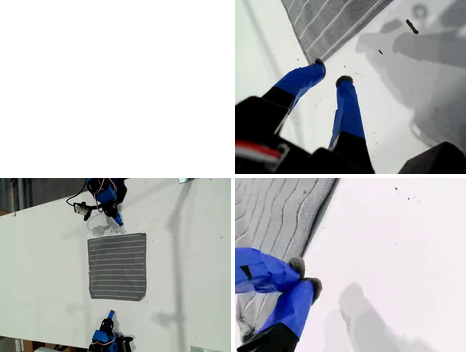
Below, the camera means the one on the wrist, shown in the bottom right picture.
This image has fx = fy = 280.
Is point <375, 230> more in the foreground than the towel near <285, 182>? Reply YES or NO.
YES
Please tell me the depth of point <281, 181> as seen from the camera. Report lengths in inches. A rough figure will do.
9
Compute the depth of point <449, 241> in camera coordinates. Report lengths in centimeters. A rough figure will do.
11
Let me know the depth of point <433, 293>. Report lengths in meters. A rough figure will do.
0.11
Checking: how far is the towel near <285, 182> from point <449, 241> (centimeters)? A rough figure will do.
15
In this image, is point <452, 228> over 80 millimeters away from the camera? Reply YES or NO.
YES
